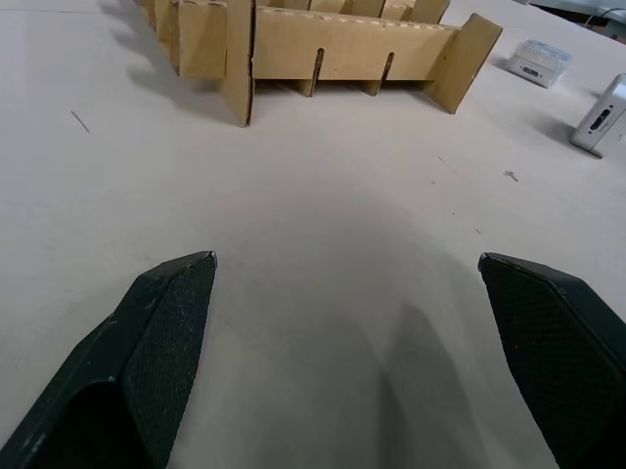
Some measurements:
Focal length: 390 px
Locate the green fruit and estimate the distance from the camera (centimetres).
Not in frame
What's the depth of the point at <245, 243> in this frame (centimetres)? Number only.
11.5
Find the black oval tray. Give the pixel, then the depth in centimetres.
Not in this picture
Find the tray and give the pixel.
<341, 44>
